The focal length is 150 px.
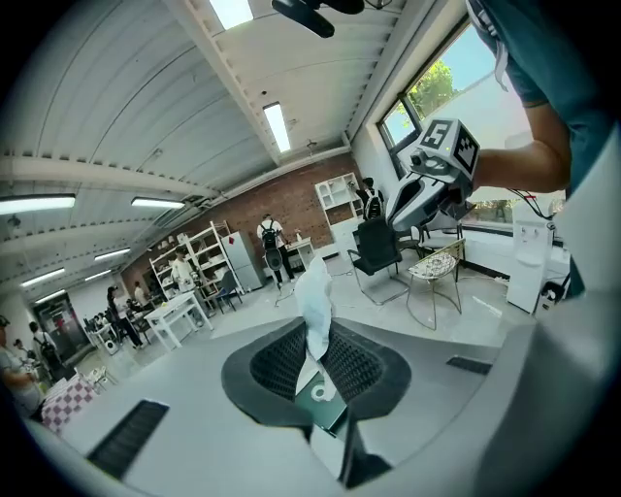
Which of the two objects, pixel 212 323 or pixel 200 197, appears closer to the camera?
pixel 212 323

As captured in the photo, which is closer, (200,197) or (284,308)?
(284,308)

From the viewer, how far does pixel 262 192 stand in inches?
166.47

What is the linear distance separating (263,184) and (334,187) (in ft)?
7.006

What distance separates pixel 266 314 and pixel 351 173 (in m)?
4.258

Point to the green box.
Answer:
(324, 406)

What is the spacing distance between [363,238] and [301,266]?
3.154 metres

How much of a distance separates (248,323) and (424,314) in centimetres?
271.0

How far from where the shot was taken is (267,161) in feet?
12.222

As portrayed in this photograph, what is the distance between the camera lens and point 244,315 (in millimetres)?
2723

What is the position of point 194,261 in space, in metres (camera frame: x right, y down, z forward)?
(-3.530, 0.481, 3.773)

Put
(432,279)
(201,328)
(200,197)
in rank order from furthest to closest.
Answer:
(200,197), (201,328), (432,279)

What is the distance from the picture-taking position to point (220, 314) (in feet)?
9.991

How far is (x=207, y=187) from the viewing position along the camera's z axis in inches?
141.12

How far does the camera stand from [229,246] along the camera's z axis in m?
3.752

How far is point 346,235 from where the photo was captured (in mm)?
4311

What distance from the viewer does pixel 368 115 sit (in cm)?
247.3

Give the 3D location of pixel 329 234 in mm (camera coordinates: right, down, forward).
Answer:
(583, -358, 4555)
